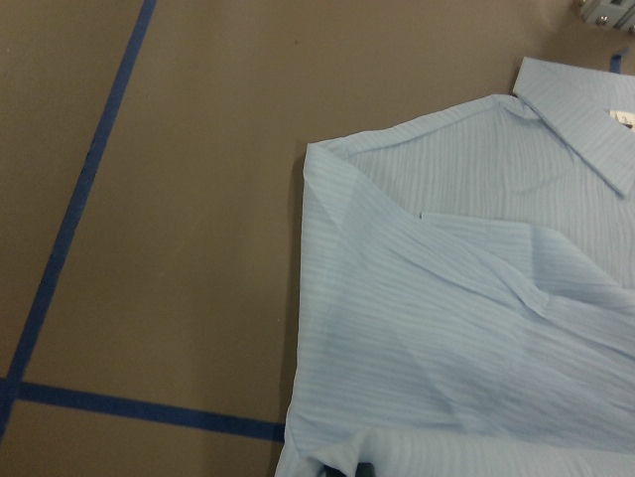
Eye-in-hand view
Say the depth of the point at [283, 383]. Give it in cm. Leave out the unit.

28.4

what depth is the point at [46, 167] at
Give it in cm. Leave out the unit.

31.0

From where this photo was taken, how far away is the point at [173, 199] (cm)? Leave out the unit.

31.4

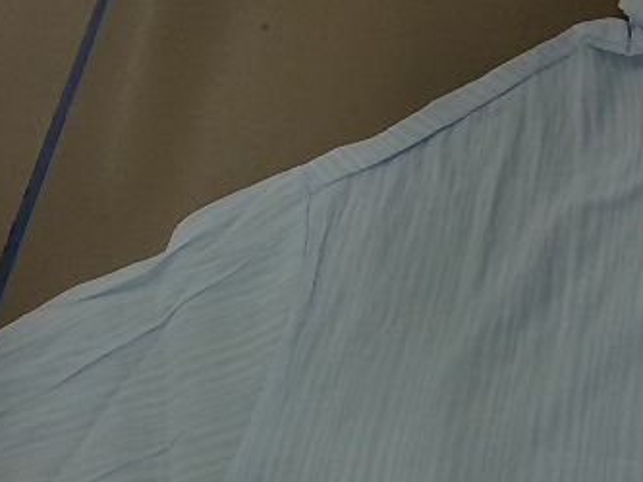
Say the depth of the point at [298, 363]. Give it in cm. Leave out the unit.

37.3

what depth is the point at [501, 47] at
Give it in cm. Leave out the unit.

39.0

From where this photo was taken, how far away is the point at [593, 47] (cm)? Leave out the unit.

36.5

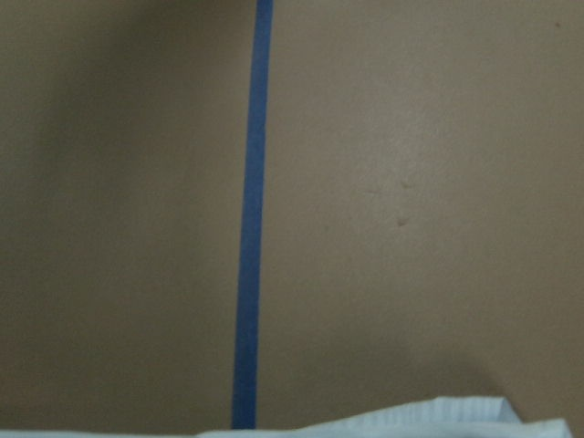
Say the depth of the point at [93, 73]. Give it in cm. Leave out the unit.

23.6

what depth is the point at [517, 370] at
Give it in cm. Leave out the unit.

18.7

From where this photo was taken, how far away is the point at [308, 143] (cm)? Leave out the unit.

22.6

